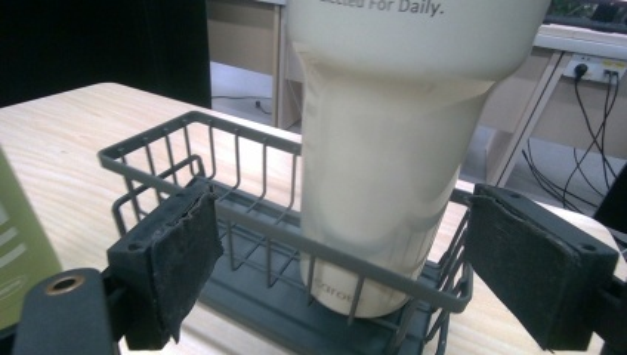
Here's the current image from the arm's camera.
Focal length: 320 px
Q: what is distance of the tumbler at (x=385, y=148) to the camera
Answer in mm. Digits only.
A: 125
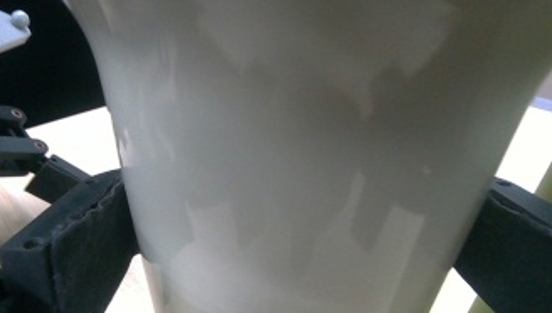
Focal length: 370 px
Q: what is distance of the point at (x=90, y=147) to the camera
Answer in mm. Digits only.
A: 268
